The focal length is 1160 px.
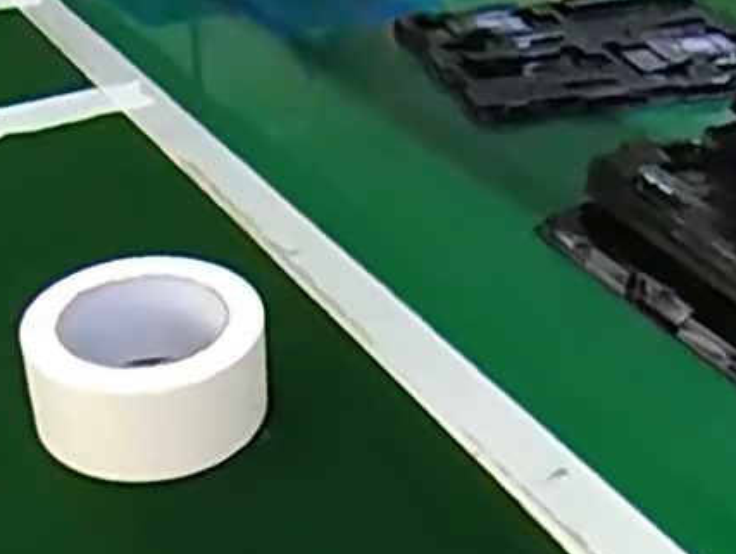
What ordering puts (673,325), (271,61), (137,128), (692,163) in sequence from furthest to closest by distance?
(271,61)
(137,128)
(692,163)
(673,325)

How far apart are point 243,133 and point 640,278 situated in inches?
45.70

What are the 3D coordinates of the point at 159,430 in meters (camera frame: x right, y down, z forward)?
(-0.092, 0.068, 0.506)

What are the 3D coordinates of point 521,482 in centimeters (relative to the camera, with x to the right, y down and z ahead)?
(7.0, 9.3, 53.0)

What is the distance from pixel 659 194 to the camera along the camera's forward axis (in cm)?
71.0

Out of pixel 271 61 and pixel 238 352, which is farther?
pixel 271 61

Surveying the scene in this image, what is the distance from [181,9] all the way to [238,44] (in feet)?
0.375

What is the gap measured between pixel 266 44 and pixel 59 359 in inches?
44.08

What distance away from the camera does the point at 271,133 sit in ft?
5.748

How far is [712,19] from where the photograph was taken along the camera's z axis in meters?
1.020

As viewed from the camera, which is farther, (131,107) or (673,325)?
(131,107)

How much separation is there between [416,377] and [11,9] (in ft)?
2.106

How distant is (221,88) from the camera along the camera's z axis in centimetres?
166.8

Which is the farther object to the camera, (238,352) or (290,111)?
(290,111)

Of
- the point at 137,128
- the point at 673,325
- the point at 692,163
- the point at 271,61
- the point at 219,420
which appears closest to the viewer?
the point at 219,420

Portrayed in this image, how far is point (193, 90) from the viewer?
1656mm

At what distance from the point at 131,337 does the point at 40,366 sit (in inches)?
1.70

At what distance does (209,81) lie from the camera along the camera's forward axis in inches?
64.93

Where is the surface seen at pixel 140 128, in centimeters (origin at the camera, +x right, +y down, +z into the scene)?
(-16.8, -10.9, 85.2)

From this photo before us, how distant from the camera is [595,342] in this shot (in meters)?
0.869

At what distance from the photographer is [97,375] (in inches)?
20.29

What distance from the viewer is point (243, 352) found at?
52.0 cm

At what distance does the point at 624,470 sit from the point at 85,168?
46.0cm
